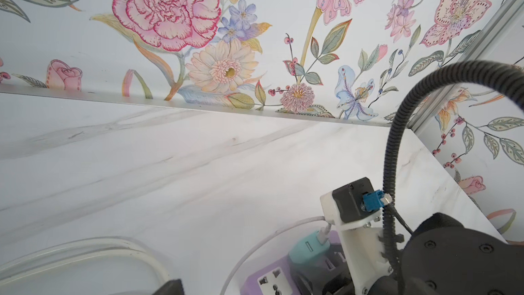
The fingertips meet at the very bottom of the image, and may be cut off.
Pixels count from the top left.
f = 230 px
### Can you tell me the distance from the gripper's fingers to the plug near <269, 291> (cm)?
19.3 cm

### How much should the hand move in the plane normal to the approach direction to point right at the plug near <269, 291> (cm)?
left 2.9 cm, then down 15.5 cm

